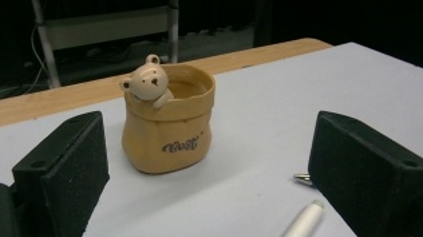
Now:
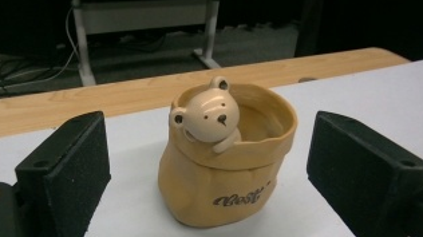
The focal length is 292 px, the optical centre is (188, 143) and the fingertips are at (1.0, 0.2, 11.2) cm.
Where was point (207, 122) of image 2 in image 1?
[145, 85]
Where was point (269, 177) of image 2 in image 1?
[201, 128]
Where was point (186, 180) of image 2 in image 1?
[140, 134]
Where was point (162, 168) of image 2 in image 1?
[124, 133]
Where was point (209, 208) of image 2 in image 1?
[159, 155]
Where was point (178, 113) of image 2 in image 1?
[125, 81]
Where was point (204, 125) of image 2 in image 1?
[143, 87]
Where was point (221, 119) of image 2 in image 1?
[154, 81]
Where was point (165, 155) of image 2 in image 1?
[125, 124]
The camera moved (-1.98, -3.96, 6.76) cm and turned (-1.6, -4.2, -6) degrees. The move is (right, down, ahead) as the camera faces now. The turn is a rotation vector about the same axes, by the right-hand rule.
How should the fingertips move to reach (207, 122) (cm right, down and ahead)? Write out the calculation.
In image 1: (145, 85)
Lens distortion: small
With the camera's turn undone = (145, 85) rotated by (1.6, 4.2, 6) degrees = (173, 74)
Disparity in y = 74 - 122 = -48 px
Pixels from centre = 74 - 143 = -69 px
Depth = (focal length · move down - pixels from centre · move ahead) / disparity = (292 · (-3.96) - (-69) · 6.76) / (-48) = (-1156.32 - (-466.44)) / (-48) = -689.88 / (-48) = 14.4 cm
Right of the camera = (x - centre x) · depth / focal length = (207 - 188) · 14.4 / 292 = 0.9 cm
Down from the camera = (y - centre y) · depth / focal length = (122 - 143) · 14.4 / 292 = -1.0 cm
Offset = (right, down, depth) - fingertips = (0.9, -1.0, 14.4) - (1.0, 0.2, 11.2) = (-0.1, -1.2, 3.2) cm
If I closed now, would that point be between the fingertips? no
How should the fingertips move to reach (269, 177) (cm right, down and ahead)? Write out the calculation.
In image 1: (201, 128)
Lens distortion: small
With the camera's turn undone = (201, 128) rotated by (1.6, 4.2, 6) degrees = (225, 122)
Disparity in y = 122 - 177 = -55 px
Pixels from centre = 122 - 143 = -21 px
Depth = (focal length · move down - pixels from centre · move ahead) / disparity = (292 · (-3.96) - (-21) · 6.76) / (-55) = (-1156.32 - (-141.96)) / (-55) = -1014.36 / (-55) = 18.4 cm
Right of the camera = (x - centre x) · depth / focal length = (269 - 188) · 18.4 / 292 = 5.1 cm
Down from the camera = (y - centre y) · depth / focal length = (177 - 143) · 18.4 / 292 = 2.1 cm
Offset = (right, down, depth) - fingertips = (5.1, 2.1, 18.4) - (1.0, 0.2, 11.2) = (4.1, 1.9, 7.2) cm
If I closed now, would that point be between the fingertips? no
